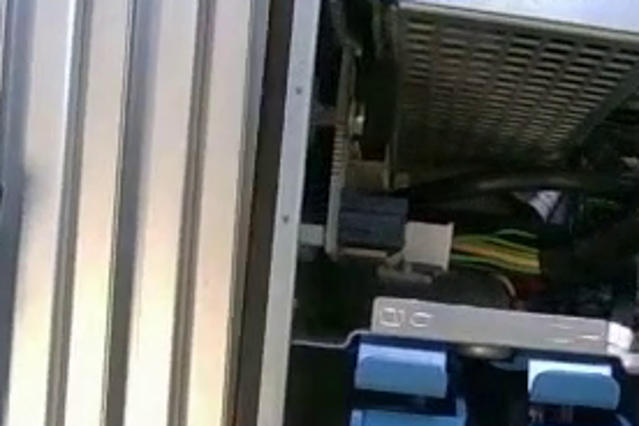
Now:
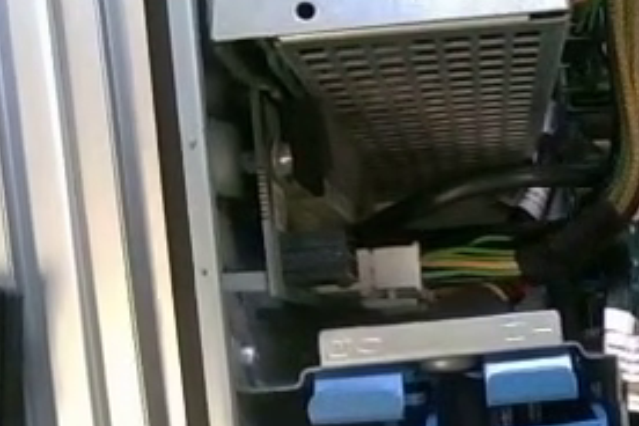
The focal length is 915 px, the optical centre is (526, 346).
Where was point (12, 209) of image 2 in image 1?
[7, 98]
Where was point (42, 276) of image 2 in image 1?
[26, 175]
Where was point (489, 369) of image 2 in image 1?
[534, 365]
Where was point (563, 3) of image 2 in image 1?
out of view
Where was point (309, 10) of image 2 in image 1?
out of view
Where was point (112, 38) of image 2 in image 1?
out of view
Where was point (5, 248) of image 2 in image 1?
out of view
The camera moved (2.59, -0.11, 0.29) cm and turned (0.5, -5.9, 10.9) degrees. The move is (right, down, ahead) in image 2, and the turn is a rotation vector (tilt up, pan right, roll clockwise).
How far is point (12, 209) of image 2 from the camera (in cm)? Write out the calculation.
In image 1: (7, 98)
Lens distortion: too large to triangulate
Estimated depth ≈ 31.8 cm
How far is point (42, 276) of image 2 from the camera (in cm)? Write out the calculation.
In image 1: (26, 175)
Lens distortion: small
With the camera's turn undone = (26, 175) rotated by (-0.5, 5.9, -10.9) degrees = (121, 275)
Shift in x = 121 - 42 = 79 px
Pixels from centre = 121 - 526 = -405 px
Depth = (focal length × move right - pixels from centre × move ahead) / shift = (915 × 2.59 - (-405) × 0.29) / 79 = (2369.85 - (-117.45)) / 79 = 2487.3 / 79 = 31.5 cm
